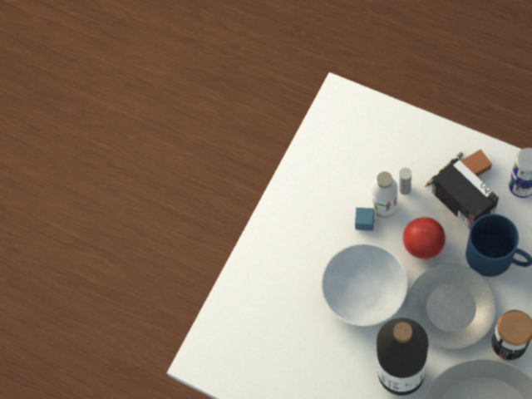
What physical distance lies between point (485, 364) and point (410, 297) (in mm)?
191

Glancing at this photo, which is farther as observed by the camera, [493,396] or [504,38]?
[504,38]

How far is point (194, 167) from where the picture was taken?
10.182 feet

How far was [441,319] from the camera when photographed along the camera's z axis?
80.76 inches

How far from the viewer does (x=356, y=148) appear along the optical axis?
7.240 ft

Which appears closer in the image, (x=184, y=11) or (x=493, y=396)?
(x=493, y=396)

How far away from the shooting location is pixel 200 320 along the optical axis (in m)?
2.107

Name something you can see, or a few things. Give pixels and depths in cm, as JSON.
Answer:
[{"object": "bottle", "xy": [385, 195], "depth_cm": 204.3}, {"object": "mug", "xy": [494, 244], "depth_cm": 209.5}]

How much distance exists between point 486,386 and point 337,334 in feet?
0.968

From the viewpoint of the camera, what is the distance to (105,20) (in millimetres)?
3322

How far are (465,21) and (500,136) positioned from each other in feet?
1.277

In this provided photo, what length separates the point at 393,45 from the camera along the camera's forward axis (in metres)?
3.179

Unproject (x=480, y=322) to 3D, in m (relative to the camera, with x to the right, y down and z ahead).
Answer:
(0.407, 0.233, 2.035)

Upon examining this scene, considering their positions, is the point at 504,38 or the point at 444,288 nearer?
the point at 444,288

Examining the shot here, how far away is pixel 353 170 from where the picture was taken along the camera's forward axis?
2.189m

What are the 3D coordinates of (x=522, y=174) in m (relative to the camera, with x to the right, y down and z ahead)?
(0.485, -0.046, 2.024)

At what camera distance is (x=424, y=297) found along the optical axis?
2.068 meters

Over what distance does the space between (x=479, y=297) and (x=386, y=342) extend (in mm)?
345
